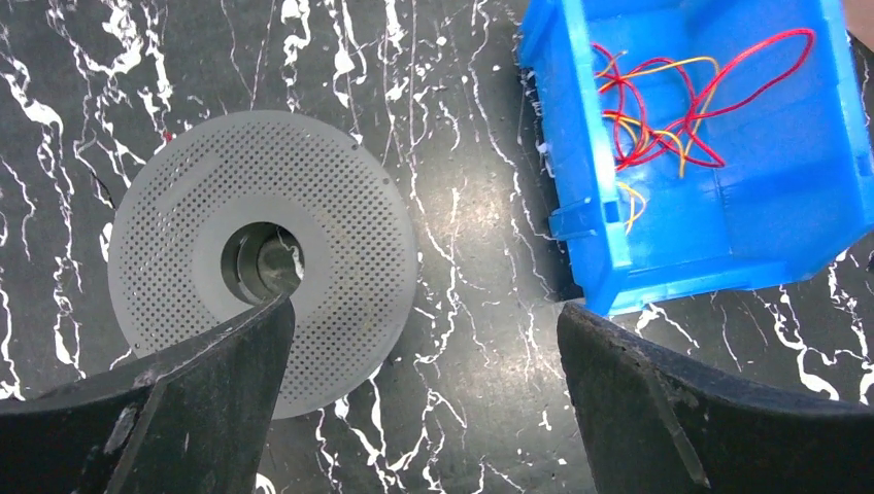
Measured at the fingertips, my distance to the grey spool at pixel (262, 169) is 7 inches.
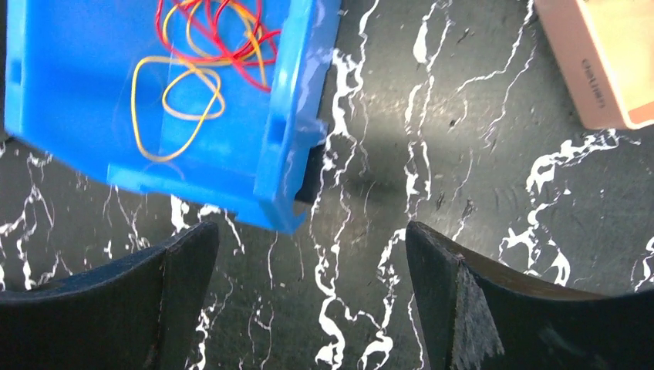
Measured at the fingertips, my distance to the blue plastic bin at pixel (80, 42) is 7 inches.
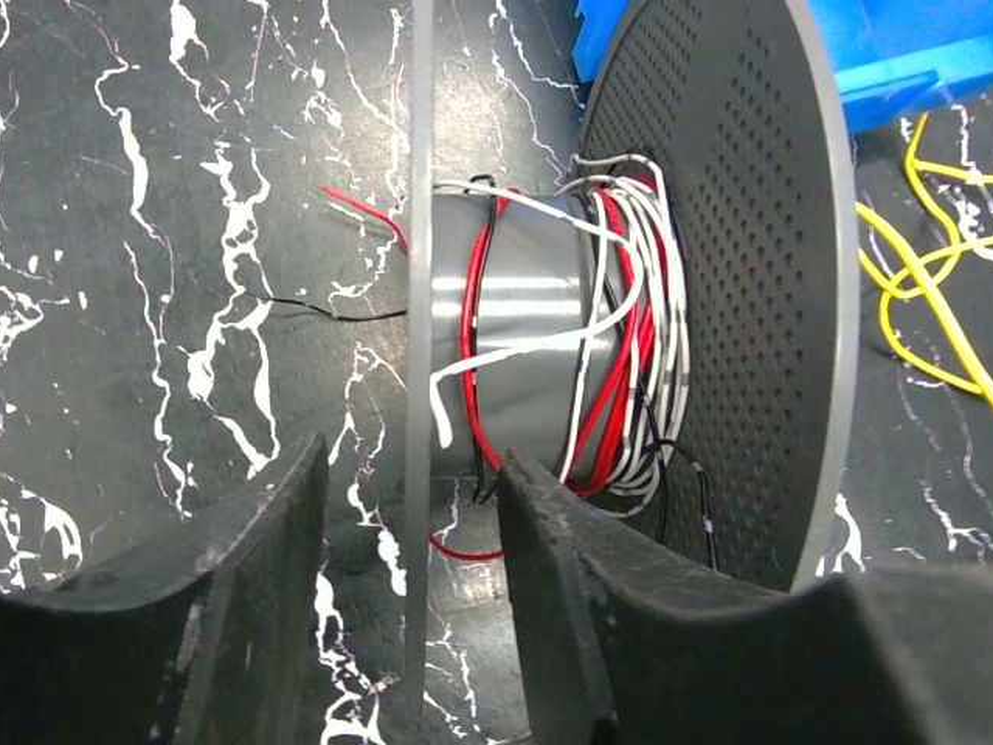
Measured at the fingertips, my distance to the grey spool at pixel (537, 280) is 2 inches.
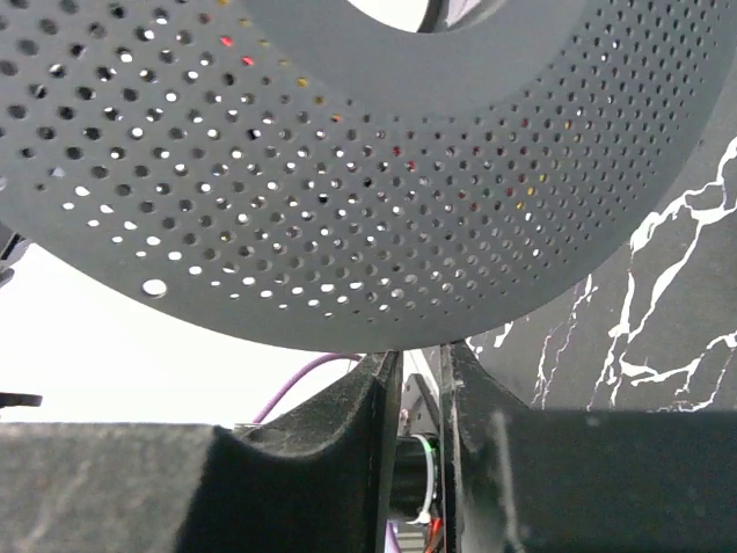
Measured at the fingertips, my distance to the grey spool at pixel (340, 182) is 3 inches.
